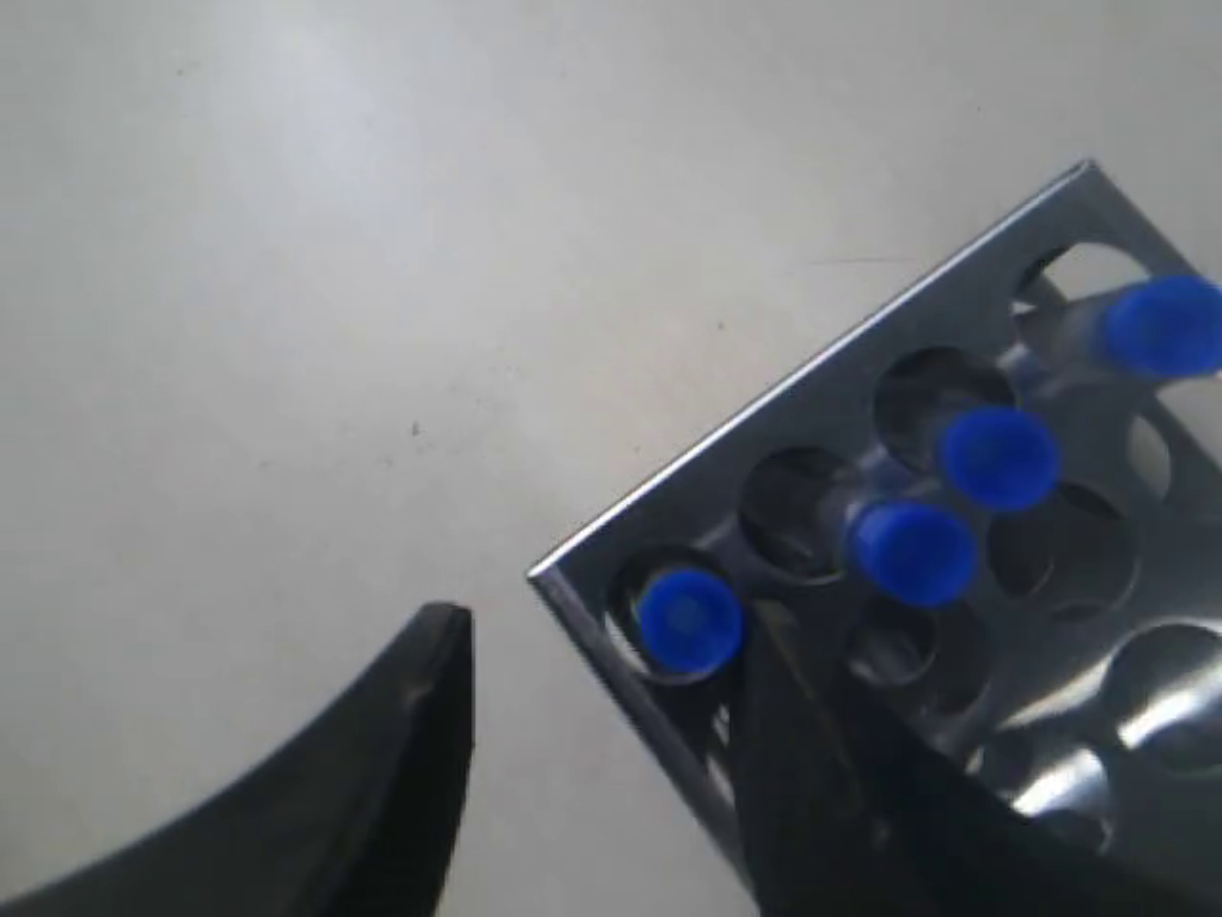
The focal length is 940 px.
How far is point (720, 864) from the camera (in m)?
0.22
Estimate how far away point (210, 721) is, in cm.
23.7
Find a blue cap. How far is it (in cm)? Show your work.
Position in the image: (1159, 329)
Opposite edges: (1160, 277), (1160, 375)
Apparent size = 375 - 277 = 98 px
Real size: about 1.1 cm
Depth = focal length * real size / apparent size = 940 * 1.1 / 98 = 10.6 cm
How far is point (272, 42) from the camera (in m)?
0.25
